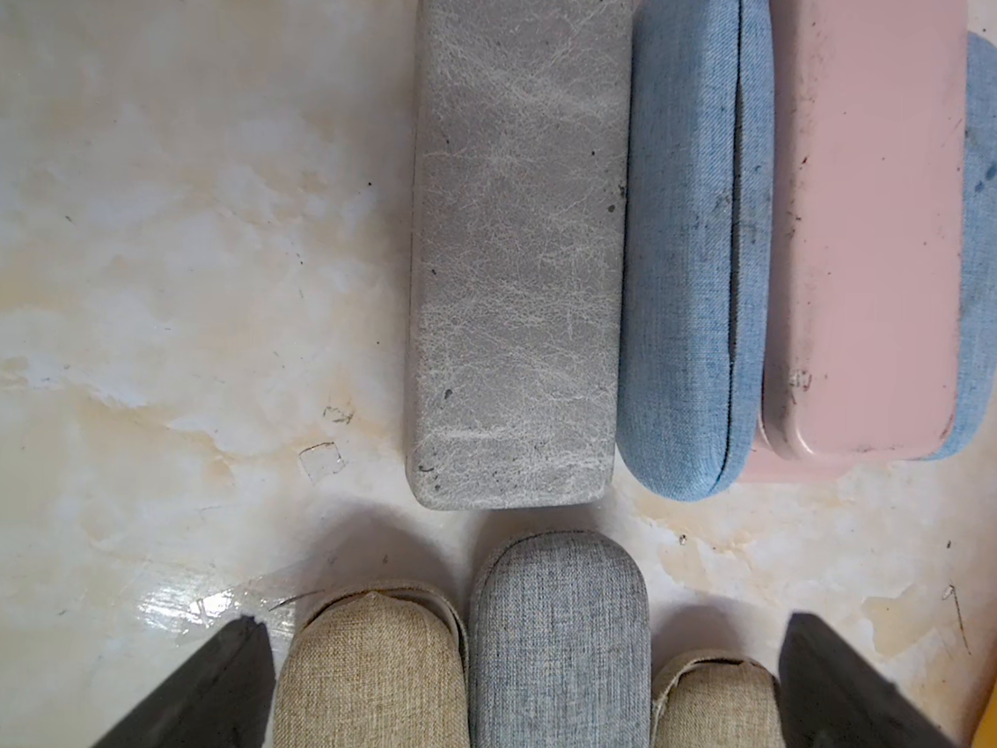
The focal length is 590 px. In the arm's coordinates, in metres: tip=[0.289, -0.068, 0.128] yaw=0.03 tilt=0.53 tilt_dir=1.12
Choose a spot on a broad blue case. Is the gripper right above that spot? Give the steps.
Broad blue case: at (699, 157)
Where the gripper would land: (440, 510)
Offset right in the image ≈ 0.069 m
Offset up in the image ≈ 0.094 m
Image right, in the arm's axes = (cos(yaw), sin(yaw)) = (cos(0.03), sin(0.03)) = (1.000, 0.030)
Image up, in the arm's axes = (-sin(yaw), cos(yaw)) = (-0.030, 1.000)
Move = offset right × image right + offset up × image up = 0.069 × (1.000, 0.030) + 0.094 × (-0.030, 1.000) = (0.066, 0.096) m
Goal = tip + move = (0.289, -0.068) + (0.066, 0.096) = (0.355, 0.028) m
Length of the move = √(0.066² + 0.096²) = 0.116 m
Lined up (within 0.02 m)? 0.116 ≥ 0.02, so no
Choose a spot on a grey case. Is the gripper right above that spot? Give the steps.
Grey case: at (523, 55)
Where the gripper would land: (440, 510)
Offset right in the image ≈ 0.025 m
Offset up in the image ≈ 0.126 m
Image right, in the arm's axes = (cos(yaw), sin(yaw)) = (cos(0.03), sin(0.03)) = (1.000, 0.030)
Image up, in the arm's axes = (-sin(yaw), cos(yaw)) = (-0.030, 1.000)
Move = offset right × image right + offset up × image up = 0.025 × (1.000, 0.030) + 0.126 × (-0.030, 1.000) = (0.021, 0.127) m
Goal = tip + move = (0.289, -0.068) + (0.021, 0.127) = (0.310, 0.059) m
Length of the move = √(0.021² + 0.127²) = 0.129 m
Lined up (within 0.02 m)? 0.129 ≥ 0.02, so no
